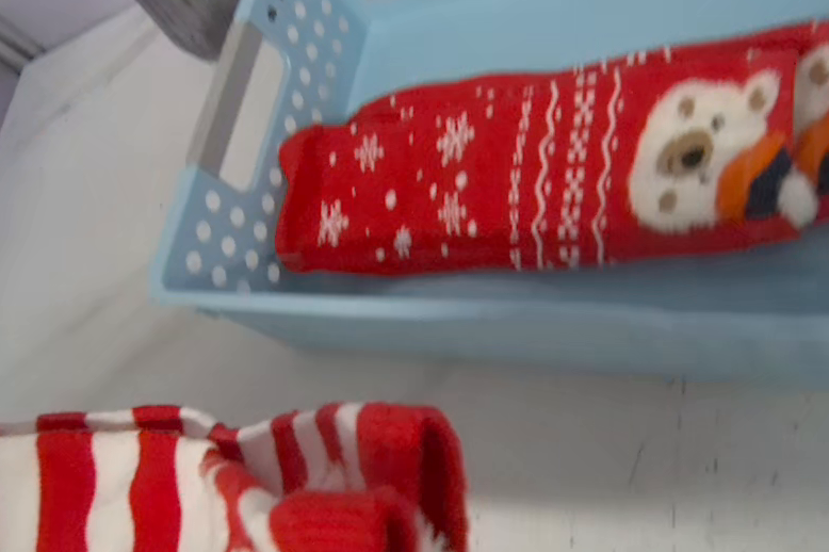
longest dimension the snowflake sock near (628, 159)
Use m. Somewhere around 0.225 metres.
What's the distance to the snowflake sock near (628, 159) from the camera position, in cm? Around 27.9 centimetres.
